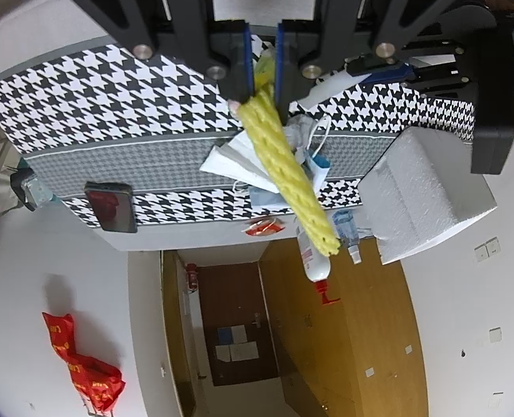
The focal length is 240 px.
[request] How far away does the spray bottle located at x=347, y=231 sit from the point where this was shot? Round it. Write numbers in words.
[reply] Fifty-three centimetres
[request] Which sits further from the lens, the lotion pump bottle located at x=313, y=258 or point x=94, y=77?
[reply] The lotion pump bottle located at x=313, y=258
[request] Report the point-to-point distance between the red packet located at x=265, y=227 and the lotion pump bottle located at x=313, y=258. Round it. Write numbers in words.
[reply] Eleven centimetres
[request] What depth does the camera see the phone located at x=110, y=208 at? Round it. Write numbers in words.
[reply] Thirty-four centimetres
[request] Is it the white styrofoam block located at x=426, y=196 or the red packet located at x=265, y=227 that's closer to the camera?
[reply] The white styrofoam block
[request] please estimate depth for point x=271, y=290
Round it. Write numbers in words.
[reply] Three hundred thirty-five centimetres
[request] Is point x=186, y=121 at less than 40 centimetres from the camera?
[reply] Yes
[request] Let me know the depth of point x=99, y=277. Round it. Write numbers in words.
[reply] One hundred fifteen centimetres
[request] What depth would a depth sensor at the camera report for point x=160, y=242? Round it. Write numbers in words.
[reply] Fifty-four centimetres
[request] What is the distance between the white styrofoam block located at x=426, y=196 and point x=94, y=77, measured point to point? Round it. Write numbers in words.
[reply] Forty-one centimetres
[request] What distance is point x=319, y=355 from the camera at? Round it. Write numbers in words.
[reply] One hundred seventy-eight centimetres
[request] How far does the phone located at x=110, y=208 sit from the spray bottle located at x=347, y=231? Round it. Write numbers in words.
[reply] Forty-nine centimetres
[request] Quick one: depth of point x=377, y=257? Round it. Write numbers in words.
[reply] One hundred fifty-nine centimetres
